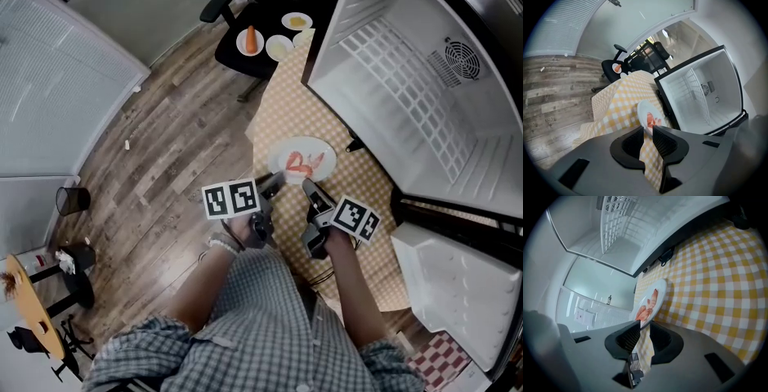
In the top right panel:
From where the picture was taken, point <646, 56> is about 83.6 cm away.
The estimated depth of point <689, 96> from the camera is 39.5 cm.
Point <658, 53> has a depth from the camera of 82.5 cm.
